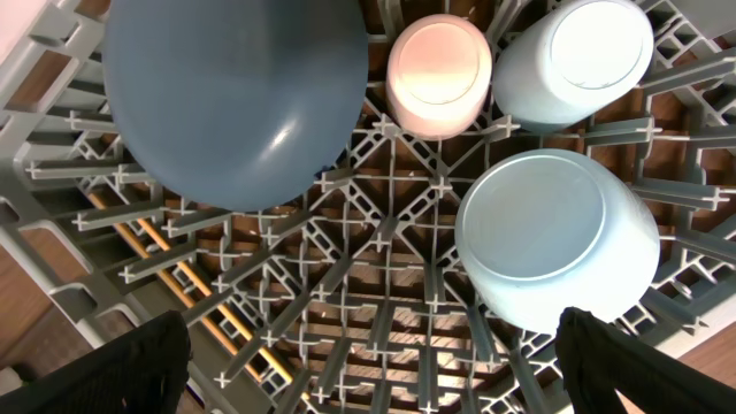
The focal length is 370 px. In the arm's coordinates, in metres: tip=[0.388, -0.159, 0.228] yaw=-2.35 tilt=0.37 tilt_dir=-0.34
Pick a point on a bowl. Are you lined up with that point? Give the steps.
Bowl: at (558, 235)
Where the gripper would land: (408, 223)
Error right in the image ~ 0.086 m
Error up in the image ~ 0.009 m (as if seen from straight overhead; perspective puts the point's pixel below the landing spot)
Image right, in the arm's axes = (cos(yaw), sin(yaw)) = (cos(-2.35), sin(-2.35)) = (-0.703, -0.711)
Image up, in the arm's axes = (-sin(yaw), cos(yaw)) = (0.711, -0.703)
Move = error right * image right + error up * image up = 0.086 * (-0.703, -0.711) + 0.009 * (0.711, -0.703) = (-0.054, -0.067) m
New position = tip + move = (0.388, -0.159) + (-0.054, -0.067) = (0.334, -0.226) m
Length of the move = sqrt((-0.054)**2 + (-0.067)**2) = 0.086 m
Lined up (within 0.02 m)? 0.086 >= 0.02, so no
